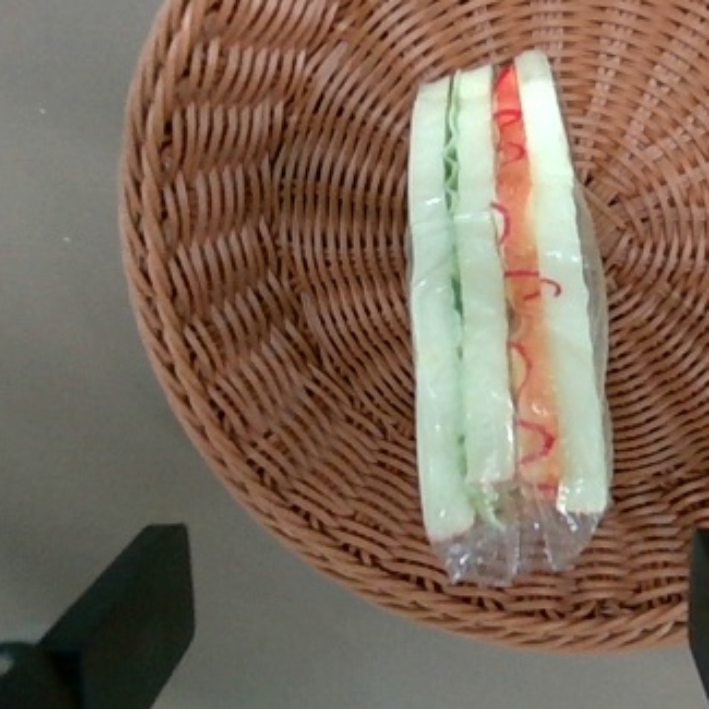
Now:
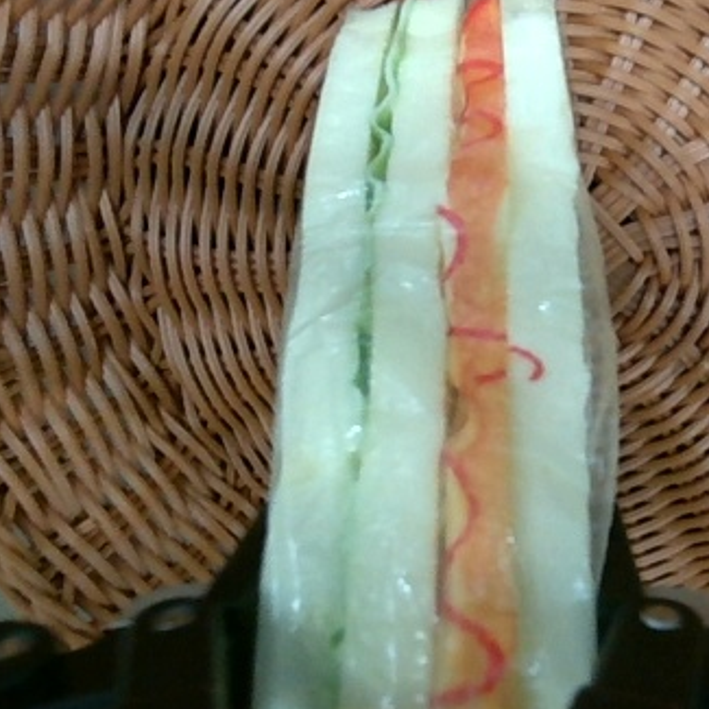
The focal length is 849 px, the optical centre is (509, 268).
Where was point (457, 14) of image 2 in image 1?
[489, 81]
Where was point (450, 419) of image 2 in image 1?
[510, 323]
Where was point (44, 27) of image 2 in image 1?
[227, 113]
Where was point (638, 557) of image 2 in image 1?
[646, 435]
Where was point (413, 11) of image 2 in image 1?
[461, 82]
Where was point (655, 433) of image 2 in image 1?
[647, 345]
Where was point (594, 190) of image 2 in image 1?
[588, 184]
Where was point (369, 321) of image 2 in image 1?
[458, 273]
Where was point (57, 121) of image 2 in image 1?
[234, 172]
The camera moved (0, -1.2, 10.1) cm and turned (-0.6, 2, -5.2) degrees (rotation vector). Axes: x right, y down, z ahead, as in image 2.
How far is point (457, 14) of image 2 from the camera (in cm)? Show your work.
Match in image 1: (489, 81)
Lens distortion: small
Corrected for the turn = (489, 81) rotated by (0.6, -2, 5.2) degrees = (477, 69)
Shift in y = 69 - 14 = 55 px
Pixels from centre = 69 - 268 = -199 px
Depth = (focal length · move down - pixels from centre · move ahead) / shift = (849 · (-1.2) - (-199) · 10.1) / 55 = (-1018.8 - (-2009.9)) / 55 = 991.1 / 55 = 18.0 cm
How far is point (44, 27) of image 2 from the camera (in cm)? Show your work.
Match in image 1: (227, 113)
Lens distortion: small
Corrected for the turn = (227, 113) rotated by (0.6, -2, 5.2) degrees = (209, 75)
Shift in x = 209 - 44 = 165 px
Pixels from centre = 209 - 509 = -300 px
Depth = (focal length · move right - pixels from centre · move ahead) / shift = (849 · 0 - (-300) · 10.1) / 165 = (0 - (-3030)) / 165 = 3030 / 165 = 18.4 cm
